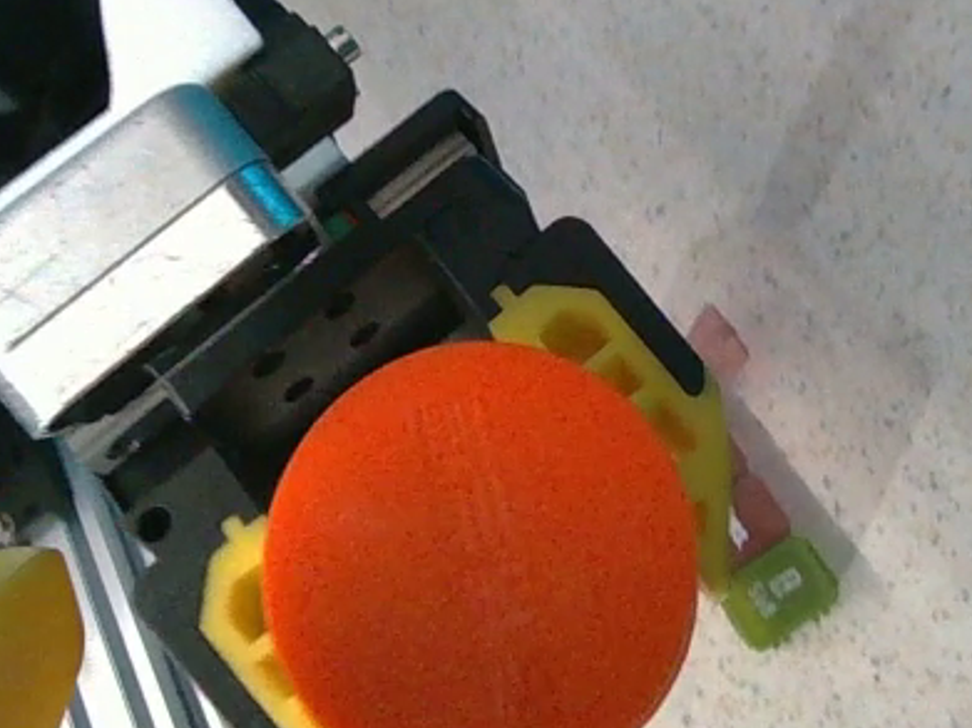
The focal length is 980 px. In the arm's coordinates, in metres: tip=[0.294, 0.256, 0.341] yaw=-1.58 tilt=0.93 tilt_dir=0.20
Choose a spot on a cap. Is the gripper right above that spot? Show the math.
Cap: pixel (476, 560)
Spot straight below the gripper: (560, 604)
Error right in the picture ≈ -0.009 m
Error up in the picture ≈ 0.004 m
Picture right, in the arm's axes = (cos(yaw), sin(yaw)) = (cos(-1.58), sin(-1.58)) = (-0.009, -1.000)
Picture up, in the arm's axes = (-sin(yaw), cos(yaw)) = (1.000, -0.009)
Move = error right * picture right + error up * picture up = -0.009 * (-0.009, -1.000) + 0.004 * (1.000, -0.009) = (0.004, 0.009) m
Goal = tip + move = (0.294, 0.256) + (0.004, 0.009) = (0.298, 0.265) m
Distance to move = sqrt(0.004^2 + 0.009^2) = 0.010 m
Lined up (within 0.02 m)? 0.010 < 0.02, so yes
